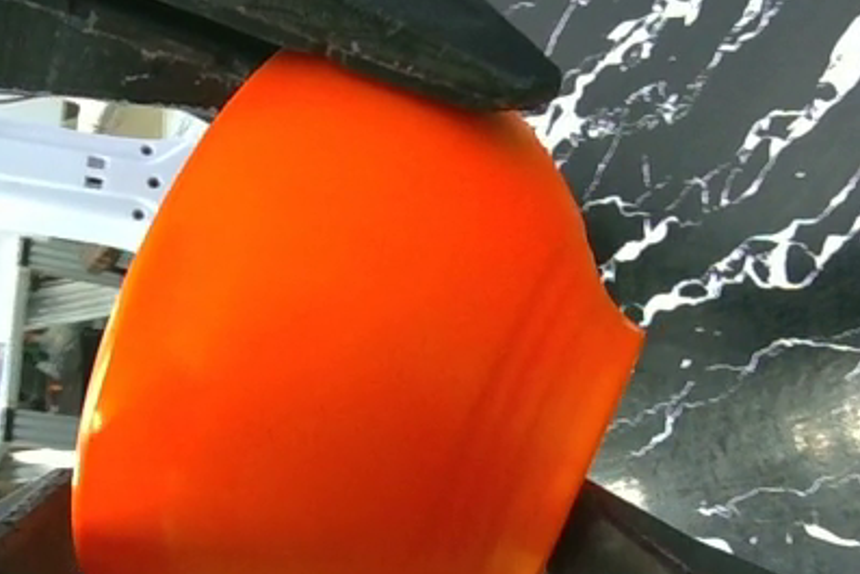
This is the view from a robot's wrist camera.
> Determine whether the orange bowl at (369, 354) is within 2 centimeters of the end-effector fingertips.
no
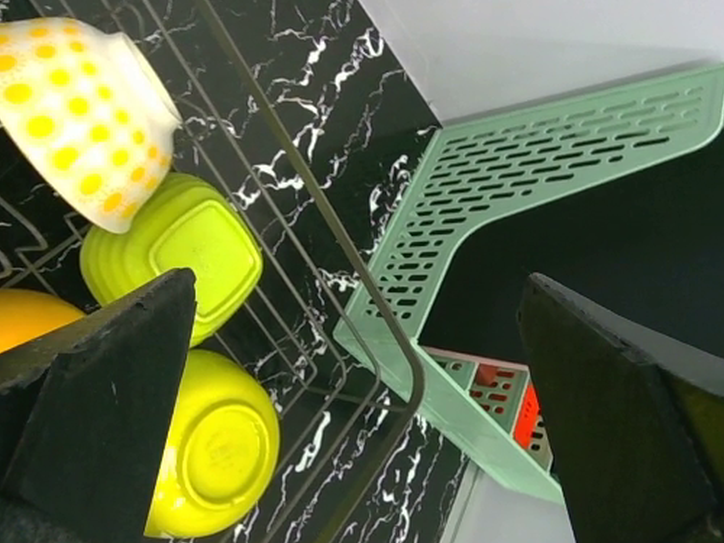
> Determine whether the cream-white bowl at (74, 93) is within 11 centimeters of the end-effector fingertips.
no
